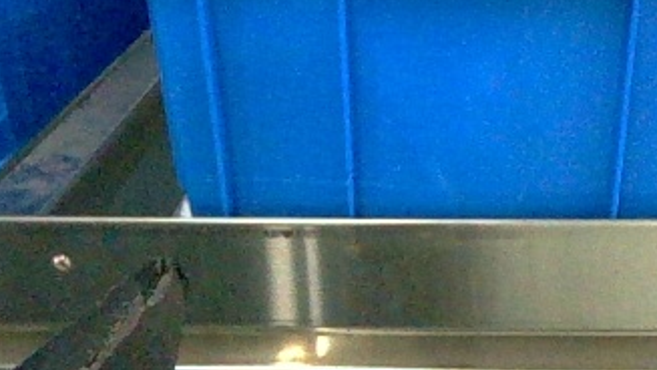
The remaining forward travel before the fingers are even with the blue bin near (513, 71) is 26 cm.
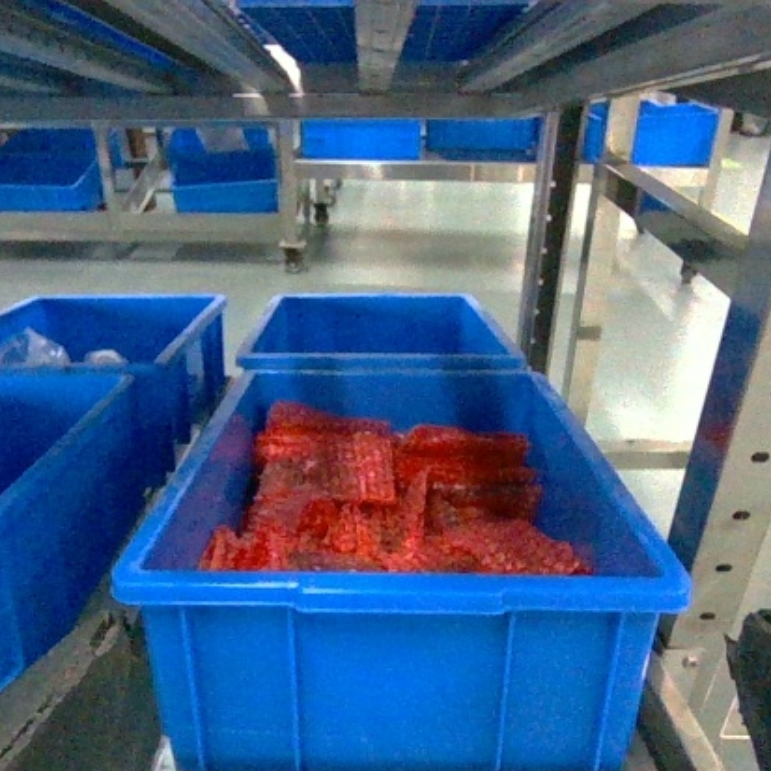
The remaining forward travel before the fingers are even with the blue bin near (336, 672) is 26 cm.
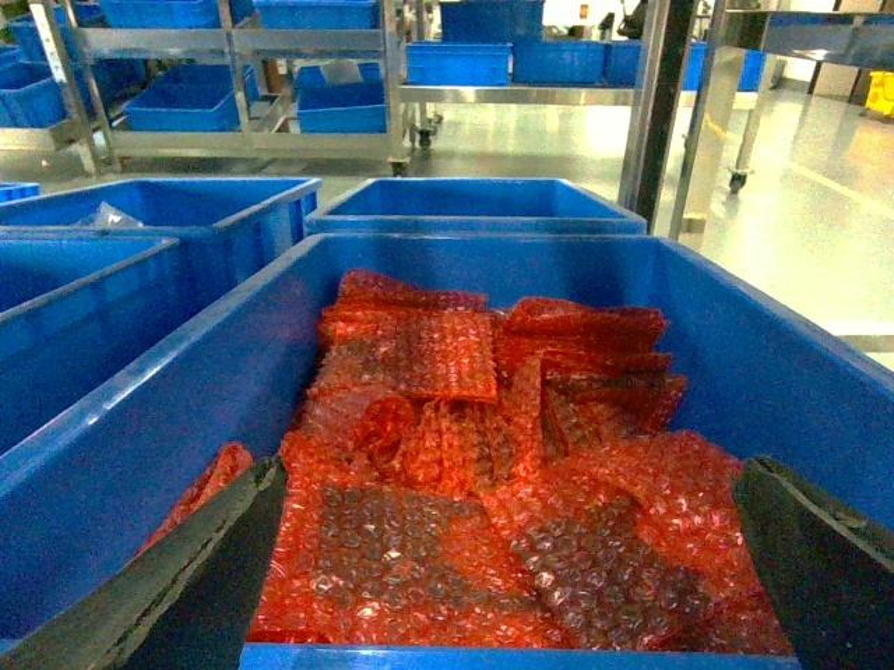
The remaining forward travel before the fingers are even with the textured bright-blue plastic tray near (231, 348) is 21 cm.
